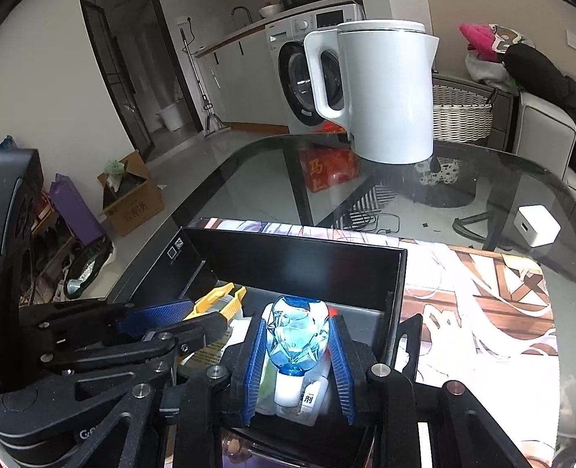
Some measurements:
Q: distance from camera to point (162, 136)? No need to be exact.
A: About 289 cm
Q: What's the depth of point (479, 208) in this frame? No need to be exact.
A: About 24 cm
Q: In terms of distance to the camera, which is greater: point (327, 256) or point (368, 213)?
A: Point (368, 213)
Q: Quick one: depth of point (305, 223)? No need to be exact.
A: About 28 cm
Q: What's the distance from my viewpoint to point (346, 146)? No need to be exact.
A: About 42 cm
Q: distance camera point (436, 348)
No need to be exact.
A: About 15 cm
